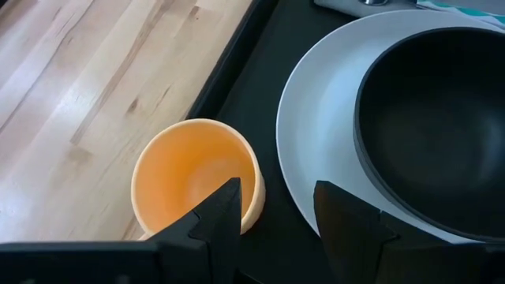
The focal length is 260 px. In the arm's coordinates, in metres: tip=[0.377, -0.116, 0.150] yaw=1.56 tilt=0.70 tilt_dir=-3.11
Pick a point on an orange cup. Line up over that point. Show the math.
Orange cup: pixel (185, 173)
Going straight down, the gripper lands at: (271, 216)
Error right in the picture ≈ -0.081 m
Error up in the picture ≈ 0.039 m
Picture right, in the arm's axes = (cos(yaw), sin(yaw)) = (cos(1.56), sin(1.56)) = (0.011, 1.000)
Picture up, in the arm's axes = (-sin(yaw), cos(yaw)) = (-1.000, 0.011)
Move = error right * picture right + error up * picture up = -0.081 * (0.011, 1.000) + 0.039 * (-1.000, 0.011) = (-0.040, -0.081) m
New position = tip + move = (0.377, -0.116) + (-0.040, -0.081) = (0.337, -0.197) m
Distance to move = sqrt((-0.040)^2 + (-0.081)^2) = 0.090 m
Lined up already (within 0.02 m)? 0.090 >= 0.02, so no
